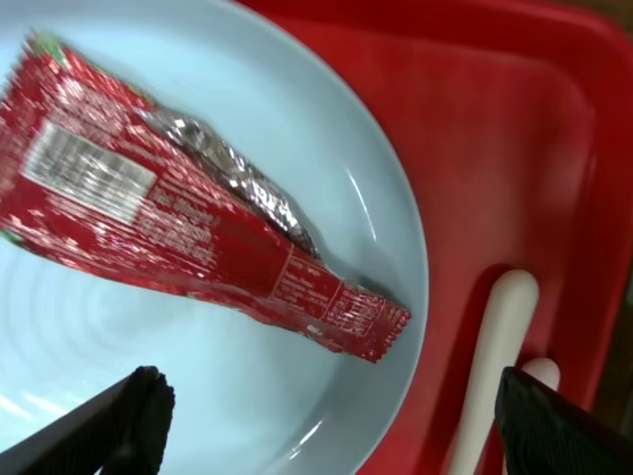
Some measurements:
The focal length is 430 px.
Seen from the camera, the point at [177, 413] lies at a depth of 15 cm.
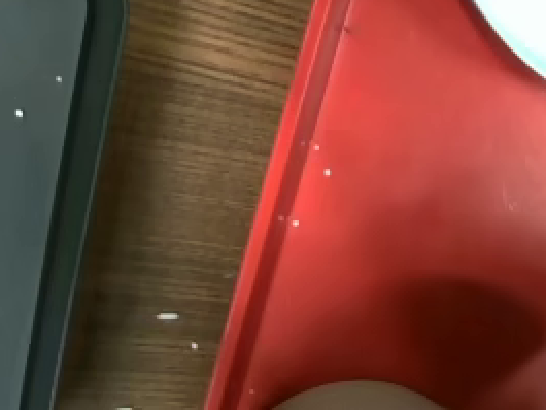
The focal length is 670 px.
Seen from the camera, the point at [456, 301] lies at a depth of 24 cm.
